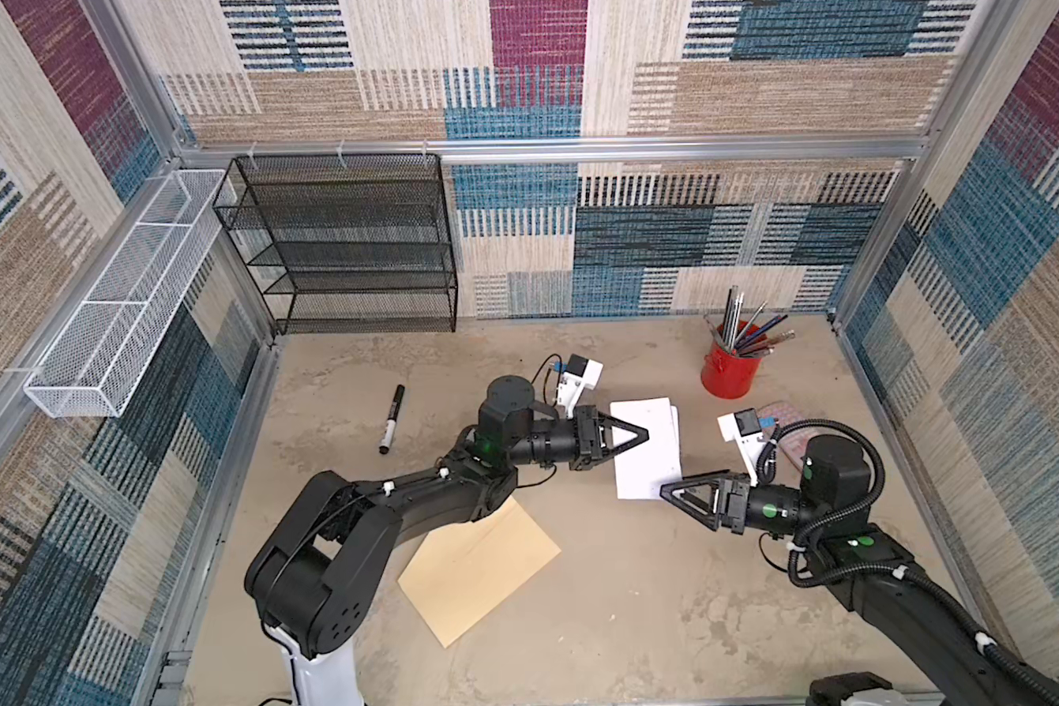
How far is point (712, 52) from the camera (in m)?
0.860
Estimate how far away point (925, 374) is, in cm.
101.3
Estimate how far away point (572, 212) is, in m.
1.079
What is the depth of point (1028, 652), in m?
0.812
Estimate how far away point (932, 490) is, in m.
1.005
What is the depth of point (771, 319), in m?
1.032
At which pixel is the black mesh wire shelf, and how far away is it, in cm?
(328, 237), 110.9 cm
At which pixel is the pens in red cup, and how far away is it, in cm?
(745, 335), 106.9 cm
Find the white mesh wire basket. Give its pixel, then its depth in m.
(96, 362), 0.716 m
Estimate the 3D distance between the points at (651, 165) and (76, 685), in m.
1.100
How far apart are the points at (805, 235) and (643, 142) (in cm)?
37.8
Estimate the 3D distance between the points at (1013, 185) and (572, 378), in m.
0.652
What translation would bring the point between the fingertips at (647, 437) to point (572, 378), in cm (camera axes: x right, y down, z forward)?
-9.7, -7.7, 0.6
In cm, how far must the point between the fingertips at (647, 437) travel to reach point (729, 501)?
14.0
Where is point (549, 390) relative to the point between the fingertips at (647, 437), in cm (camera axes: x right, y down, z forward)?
-12.8, -6.1, 2.7
